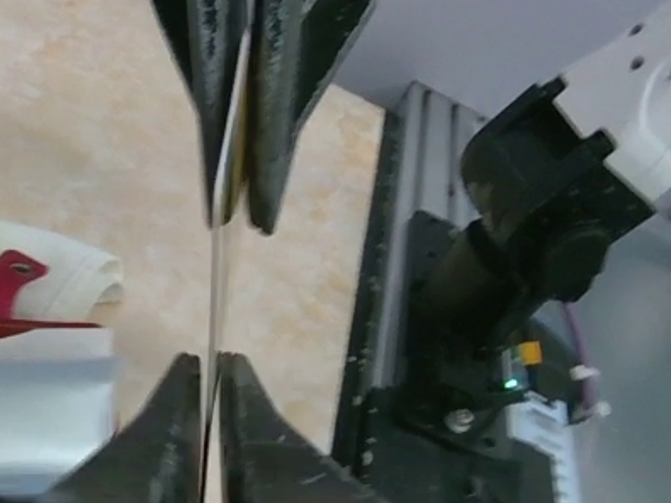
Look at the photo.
(1) Estimate the distance that separates pixel 556,247 and pixel 501,478. (Unit: centimeters)
Solution: 13
(2) What's the range from the camera to pixel 379,155 in centimeters?
Solution: 61
(3) Estimate depth: pixel 29,138. (Unit: centimeters)
Solution: 42
